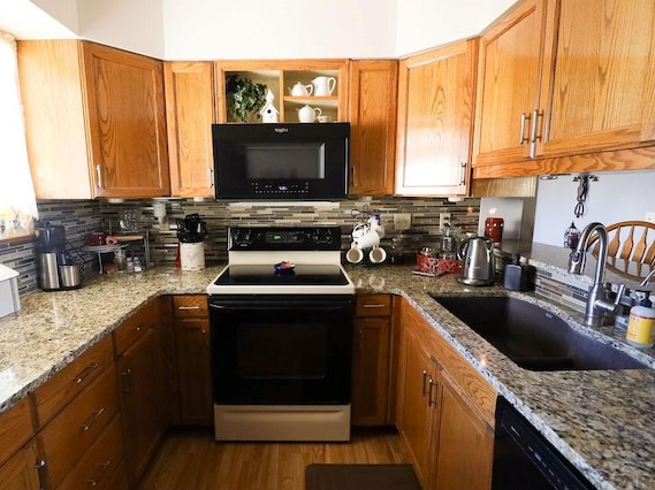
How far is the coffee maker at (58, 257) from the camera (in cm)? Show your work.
Edge pixels: (55, 224), (61, 290)
Real span ≈ 31.8 cm
Span in pixels = √((61 - 55)² + (290 - 224)²) = 66 px
Focal length ≈ 350 px
Distance = focal length · real span / span in pixels = 350 · 31.8 / 66 = 168.6 cm
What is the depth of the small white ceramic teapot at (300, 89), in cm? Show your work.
Edge pixels: (290, 89), (313, 89)
Real span ≈ 12.5 cm
Span in pixels = 313 - 290 = 23 px
Distance = focal length · real span / span in pixels = 350 · 12.5 / 23 = 190.2 cm
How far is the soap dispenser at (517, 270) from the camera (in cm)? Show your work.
Edge pixels: (517, 253), (515, 291)
Real span ≈ 17.3 cm
Span in pixels = √((517 - 515)² + (291 - 253)²) = 38 px
Distance = focal length · real span / span in pixels = 350 · 17.3 / 38 = 159.3 cm
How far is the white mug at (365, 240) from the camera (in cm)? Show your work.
Edge pixels: (355, 245), (378, 233)
Real span ≈ 15.4 cm
Span in pixels = √((378 - 355)² + (245 - 233)²) = 26 px
Distance = focal length · real span / span in pixels = 350 · 15.4 / 26 = 207.3 cm
